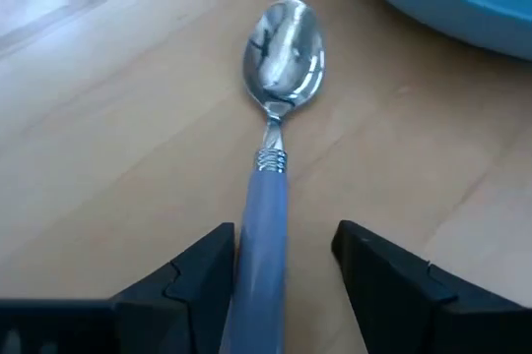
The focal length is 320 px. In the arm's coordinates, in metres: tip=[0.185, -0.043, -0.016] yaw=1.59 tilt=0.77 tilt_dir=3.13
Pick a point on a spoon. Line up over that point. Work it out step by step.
Spoon: at (271, 147)
Where the gripper would land: (279, 235)
Offset right in the picture: about -0.001 m
Offset up in the picture: about 0.033 m
Picture right, in the arm's axes = (cos(yaw), sin(yaw)) = (cos(1.59), sin(1.59)) = (-0.019, 1.000)
Picture up, in the arm's axes = (-sin(yaw), cos(yaw)) = (-1.000, -0.019)
Move = offset right * picture right + offset up * picture up = -0.001 * (-0.019, 1.000) + 0.033 * (-1.000, -0.019) = (-0.033, -0.002) m
Target = tip + move = (0.185, -0.043) + (-0.033, -0.002) = (0.152, -0.045) m
Distance to move = sqrt((-0.033)^2 + (-0.002)^2) = 0.033 m
Lined up before moving (within 0.02 m)? 0.033 >= 0.02, so no
